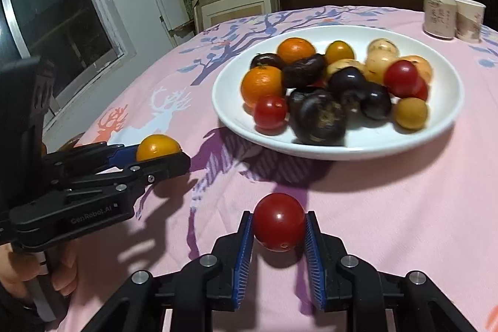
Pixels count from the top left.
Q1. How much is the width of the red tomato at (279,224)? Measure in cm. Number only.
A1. 2.7

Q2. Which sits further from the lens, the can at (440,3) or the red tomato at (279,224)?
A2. can

